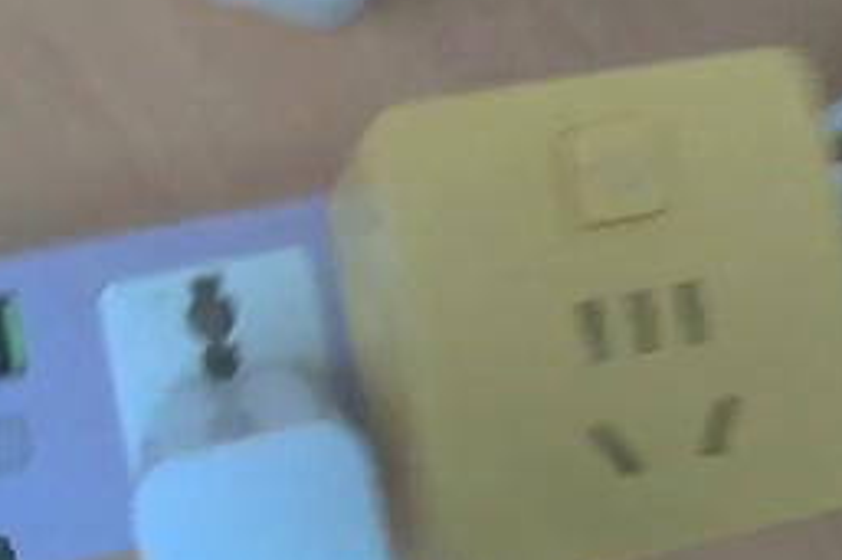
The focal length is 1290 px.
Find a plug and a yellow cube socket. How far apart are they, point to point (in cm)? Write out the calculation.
Plug: pixel (257, 512), depth ≈ 15.3 cm
Yellow cube socket: pixel (614, 332), depth ≈ 15.5 cm
Offset across the image ≈ 4.7 cm
Depth offset = 15.5 - 15.3 = 0.2 cm
Distance = √(offset across the image² + depth offset²) = √(4.7² + 0.2²) = 4.7 cm
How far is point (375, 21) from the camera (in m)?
0.245
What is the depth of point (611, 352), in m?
0.154
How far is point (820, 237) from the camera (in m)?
0.162
